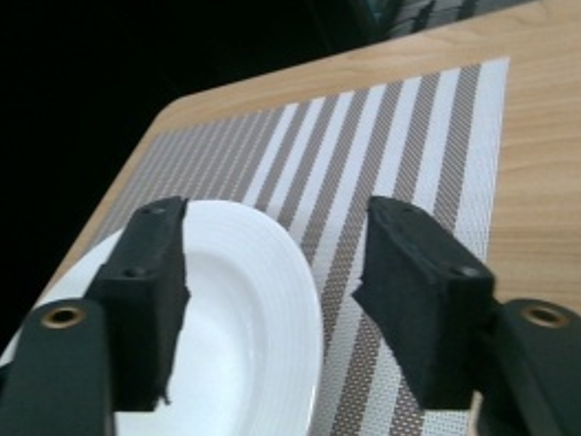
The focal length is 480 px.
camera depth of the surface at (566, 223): 20.3 cm.
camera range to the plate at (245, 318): 23.7 cm.
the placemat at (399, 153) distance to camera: 27.1 cm.
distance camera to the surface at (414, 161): 26.2 cm.
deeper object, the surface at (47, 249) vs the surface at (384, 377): The surface at (47, 249).
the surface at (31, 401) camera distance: 5.2 cm.
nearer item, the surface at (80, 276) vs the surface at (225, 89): The surface at (80, 276).
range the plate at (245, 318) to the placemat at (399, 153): 12.3 cm.
